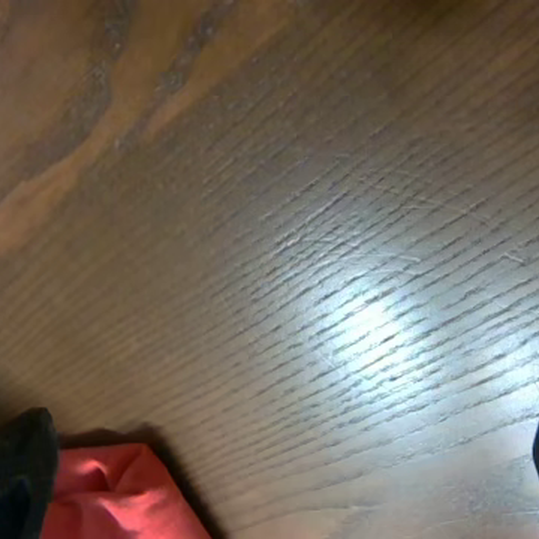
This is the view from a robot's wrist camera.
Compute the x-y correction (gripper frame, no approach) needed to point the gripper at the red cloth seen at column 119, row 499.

left by 79 millimeters and down by 114 millimeters

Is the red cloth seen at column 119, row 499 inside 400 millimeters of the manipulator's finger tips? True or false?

true

